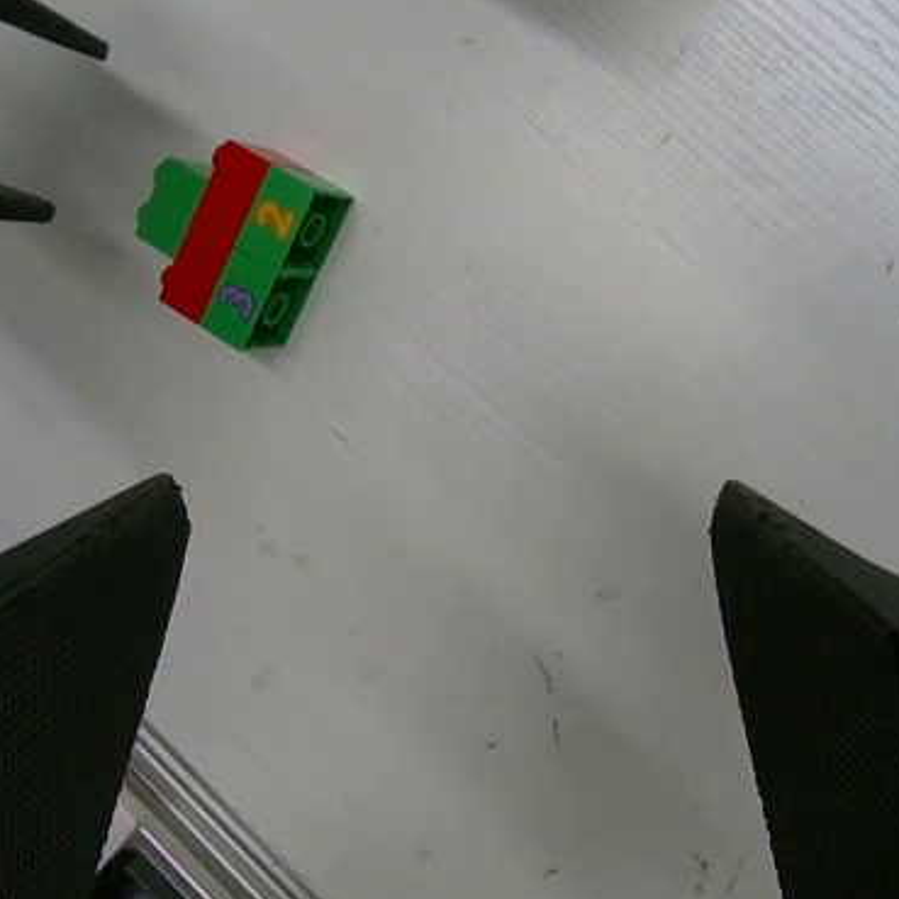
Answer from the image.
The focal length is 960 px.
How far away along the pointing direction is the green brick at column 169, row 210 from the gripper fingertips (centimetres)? 18.4 cm
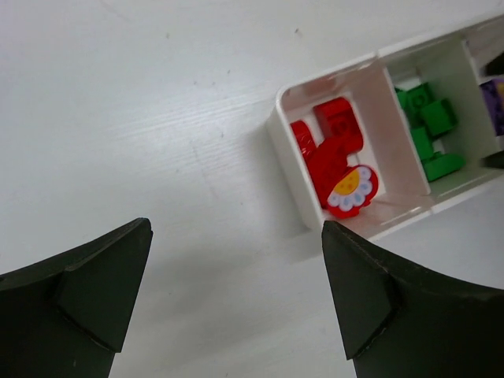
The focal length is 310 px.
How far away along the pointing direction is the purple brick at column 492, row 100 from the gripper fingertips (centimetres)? 20.8 cm
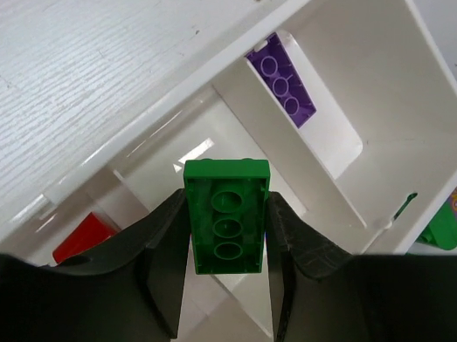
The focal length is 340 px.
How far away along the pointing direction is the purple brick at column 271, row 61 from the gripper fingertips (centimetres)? 11.1 cm
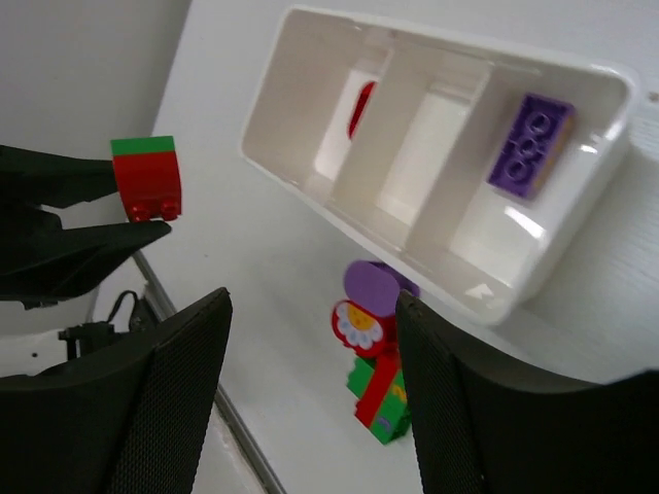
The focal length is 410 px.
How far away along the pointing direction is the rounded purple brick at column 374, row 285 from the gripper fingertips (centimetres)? 11.6 cm
